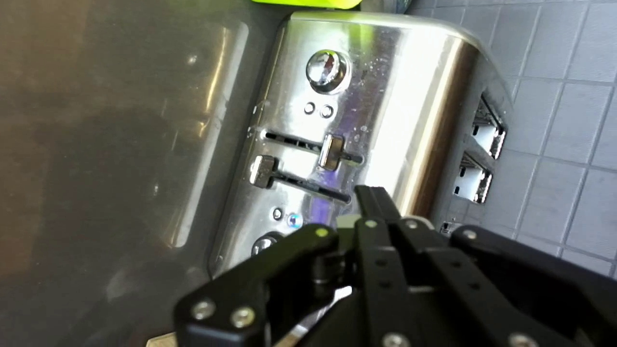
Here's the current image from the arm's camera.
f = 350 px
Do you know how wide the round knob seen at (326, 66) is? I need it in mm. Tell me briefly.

The round knob seen at (326, 66): about 34 millimetres.

